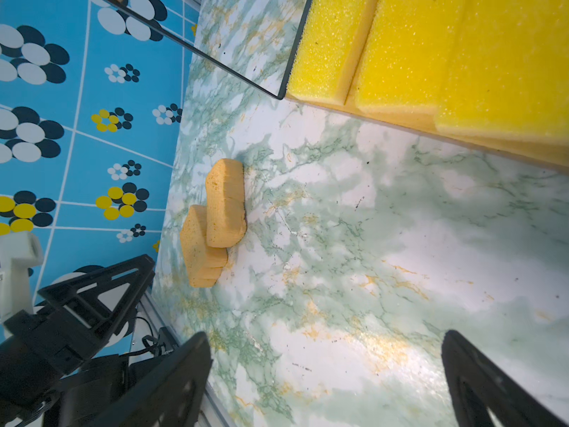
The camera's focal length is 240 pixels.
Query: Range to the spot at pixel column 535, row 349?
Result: roughly 0.109 metres
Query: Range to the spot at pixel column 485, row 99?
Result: roughly 0.112 metres
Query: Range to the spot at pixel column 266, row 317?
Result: roughly 0.294 metres
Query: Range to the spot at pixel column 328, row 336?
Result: roughly 0.219 metres
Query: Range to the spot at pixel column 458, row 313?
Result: roughly 0.139 metres
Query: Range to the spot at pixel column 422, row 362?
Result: roughly 0.154 metres
